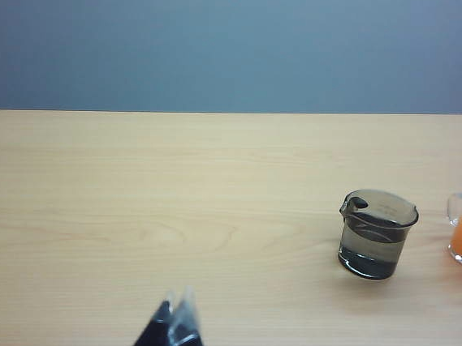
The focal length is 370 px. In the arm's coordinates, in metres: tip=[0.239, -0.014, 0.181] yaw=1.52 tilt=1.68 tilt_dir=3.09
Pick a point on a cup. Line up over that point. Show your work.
Cup: pixel (379, 217)
Spot straight below the gripper: below the picture
Error right in the picture ≈ 0.155 m
Error up in the picture ≈ 0.209 m
Picture right, in the arm's axes = (cos(yaw), sin(yaw)) = (cos(1.52), sin(1.52)) = (0.051, 0.999)
Picture up, in the arm's axes = (-sin(yaw), cos(yaw)) = (-0.999, 0.051)
Move = error right * picture right + error up * picture up = 0.155 * (0.051, 0.999) + 0.209 * (-0.999, 0.051) = (-0.201, 0.166) m
New position = tip + move = (0.239, -0.014) + (-0.201, 0.166) = (0.038, 0.152) m
Length of the move = sqrt((-0.201)^2 + 0.166^2) = 0.261 m
Already lined up (within 0.02 m)? 0.261 >= 0.02, so no
